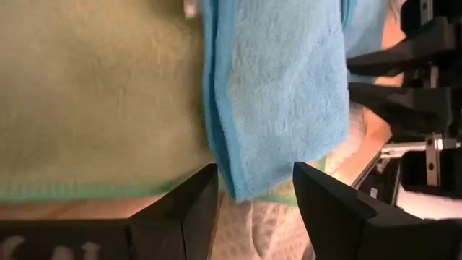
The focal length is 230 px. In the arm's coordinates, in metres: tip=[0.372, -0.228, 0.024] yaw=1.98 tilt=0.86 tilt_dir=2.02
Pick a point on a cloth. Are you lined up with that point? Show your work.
Cloth: at (276, 91)
Where the gripper would land, going straight down: (249, 171)
Error right in the picture ≈ 0.016 m
Error up in the picture ≈ 0.035 m
Picture right, in the arm's axes = (cos(yaw), sin(yaw)) = (cos(1.98), sin(1.98)) = (-0.398, 0.917)
Picture up, in the arm's axes = (-sin(yaw), cos(yaw)) = (-0.917, -0.398)
Move = error right × picture right + error up × picture up = 0.016 × (-0.398, 0.917) + 0.035 × (-0.917, -0.398) = (-0.038, 0.001) m
Goal = tip + move = (0.372, -0.228) + (-0.038, 0.001) = (0.334, -0.227) m
Distance to move = √((-0.038)² + 0.001²) = 0.038 m
Lined up (within 0.02 m)? 0.038 ≥ 0.02, so no
